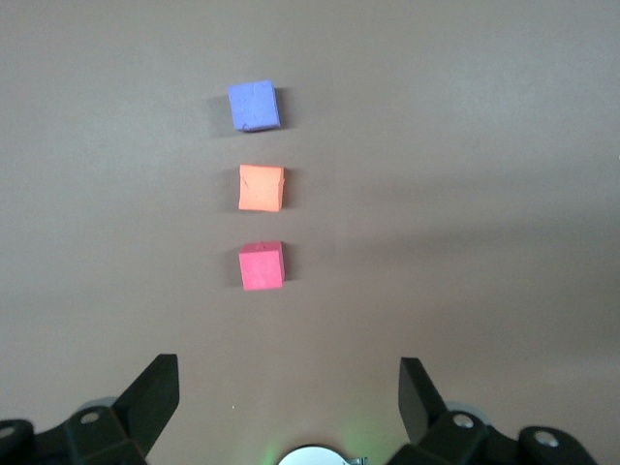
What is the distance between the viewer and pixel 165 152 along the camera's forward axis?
583 millimetres

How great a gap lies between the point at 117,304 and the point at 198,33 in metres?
0.454

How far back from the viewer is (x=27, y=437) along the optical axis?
98mm

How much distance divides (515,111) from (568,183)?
0.149 m

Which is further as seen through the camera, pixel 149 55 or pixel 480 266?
pixel 480 266

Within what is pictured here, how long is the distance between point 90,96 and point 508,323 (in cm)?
77.7

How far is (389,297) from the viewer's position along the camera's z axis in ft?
2.106

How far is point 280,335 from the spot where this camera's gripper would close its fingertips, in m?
0.503

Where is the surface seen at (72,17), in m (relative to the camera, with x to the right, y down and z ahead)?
(-0.349, -0.317, 0.539)

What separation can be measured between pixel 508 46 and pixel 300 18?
31.4 centimetres

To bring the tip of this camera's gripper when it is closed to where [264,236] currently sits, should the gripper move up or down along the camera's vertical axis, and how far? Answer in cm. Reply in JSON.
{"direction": "up", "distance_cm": 6.2}

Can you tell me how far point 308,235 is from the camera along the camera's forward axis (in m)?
0.616

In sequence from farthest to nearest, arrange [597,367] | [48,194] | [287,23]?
[597,367] → [48,194] → [287,23]

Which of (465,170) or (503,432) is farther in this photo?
(503,432)

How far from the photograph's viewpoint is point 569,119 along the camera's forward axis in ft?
1.920

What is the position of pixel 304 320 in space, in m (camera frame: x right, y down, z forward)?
(-0.014, 0.144, 0.648)

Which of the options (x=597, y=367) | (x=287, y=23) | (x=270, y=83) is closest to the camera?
(x=270, y=83)

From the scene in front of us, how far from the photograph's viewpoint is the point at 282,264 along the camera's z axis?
58.5 cm

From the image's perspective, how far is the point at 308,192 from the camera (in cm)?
60.1

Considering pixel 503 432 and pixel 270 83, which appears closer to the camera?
pixel 270 83

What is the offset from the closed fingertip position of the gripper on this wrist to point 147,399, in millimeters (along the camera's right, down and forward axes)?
(-44, -8, -41)

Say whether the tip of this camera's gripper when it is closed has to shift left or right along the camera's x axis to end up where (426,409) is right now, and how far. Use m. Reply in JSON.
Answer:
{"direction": "right", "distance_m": 0.045}

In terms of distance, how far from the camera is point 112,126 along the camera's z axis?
572mm

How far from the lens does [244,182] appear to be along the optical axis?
537 mm

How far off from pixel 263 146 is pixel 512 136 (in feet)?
1.293

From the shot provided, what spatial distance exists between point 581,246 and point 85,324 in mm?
856

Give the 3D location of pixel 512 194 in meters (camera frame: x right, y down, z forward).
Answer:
(0.326, -0.069, 0.609)
